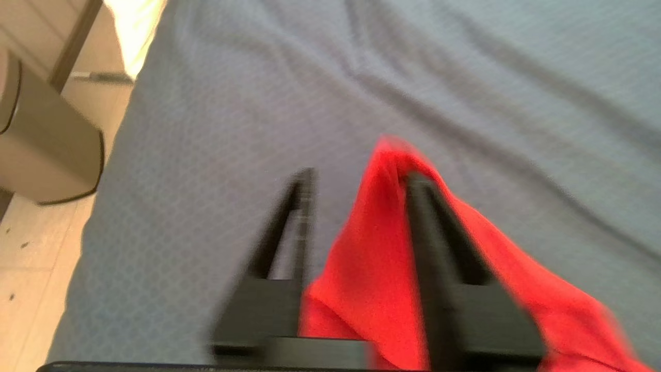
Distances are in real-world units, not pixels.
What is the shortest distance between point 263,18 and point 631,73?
270 millimetres

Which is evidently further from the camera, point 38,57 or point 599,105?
point 38,57

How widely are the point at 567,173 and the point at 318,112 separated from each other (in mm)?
158

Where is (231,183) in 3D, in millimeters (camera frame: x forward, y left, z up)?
(198, 58, 5)

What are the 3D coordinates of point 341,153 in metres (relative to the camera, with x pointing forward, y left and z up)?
(0.207, -0.007, 0.024)

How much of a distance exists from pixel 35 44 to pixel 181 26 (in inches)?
38.07

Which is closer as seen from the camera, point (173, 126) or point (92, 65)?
point (173, 126)

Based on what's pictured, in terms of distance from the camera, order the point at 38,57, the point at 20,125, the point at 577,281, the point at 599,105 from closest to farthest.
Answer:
the point at 577,281, the point at 599,105, the point at 20,125, the point at 38,57

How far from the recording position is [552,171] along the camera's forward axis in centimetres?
20.3

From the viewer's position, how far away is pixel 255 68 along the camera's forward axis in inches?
9.23

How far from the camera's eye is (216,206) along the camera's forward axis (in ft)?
0.627

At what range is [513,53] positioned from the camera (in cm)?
24.1

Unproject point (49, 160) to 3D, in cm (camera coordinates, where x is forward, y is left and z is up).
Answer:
(72.7, 61.2, 6.7)

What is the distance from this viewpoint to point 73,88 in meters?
0.933

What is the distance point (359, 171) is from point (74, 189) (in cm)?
87.6

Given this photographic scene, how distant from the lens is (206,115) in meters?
0.218

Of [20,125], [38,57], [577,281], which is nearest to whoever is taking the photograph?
[577,281]

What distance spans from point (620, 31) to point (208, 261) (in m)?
0.335

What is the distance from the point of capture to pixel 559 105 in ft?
0.729

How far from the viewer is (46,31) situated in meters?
0.925

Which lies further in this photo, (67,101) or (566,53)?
(67,101)

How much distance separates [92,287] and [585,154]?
0.970 feet

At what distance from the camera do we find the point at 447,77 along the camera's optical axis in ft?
0.754
